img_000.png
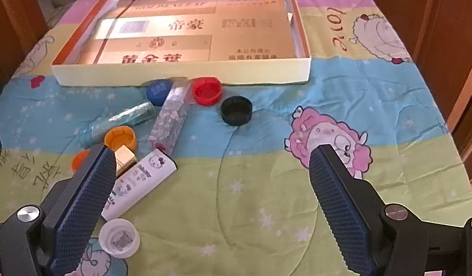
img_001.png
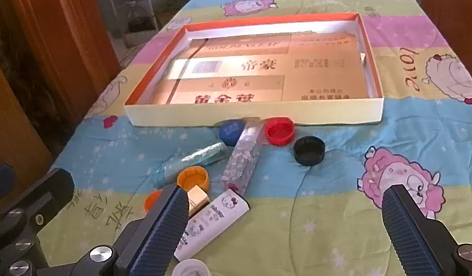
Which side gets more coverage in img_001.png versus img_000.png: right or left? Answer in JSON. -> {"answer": "left"}
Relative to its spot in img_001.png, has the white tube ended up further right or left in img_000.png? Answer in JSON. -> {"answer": "left"}
